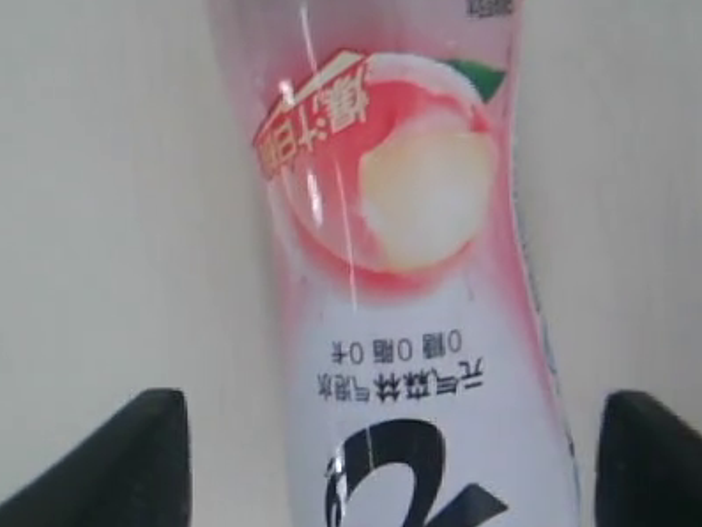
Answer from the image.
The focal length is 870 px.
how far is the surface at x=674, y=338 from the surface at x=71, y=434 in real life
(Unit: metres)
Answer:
0.170 m
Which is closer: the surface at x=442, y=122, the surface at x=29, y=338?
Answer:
the surface at x=442, y=122
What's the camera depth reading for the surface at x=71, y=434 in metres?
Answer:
0.238 m
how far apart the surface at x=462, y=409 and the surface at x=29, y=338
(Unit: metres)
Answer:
0.122 m
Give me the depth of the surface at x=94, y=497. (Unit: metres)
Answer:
0.089 m
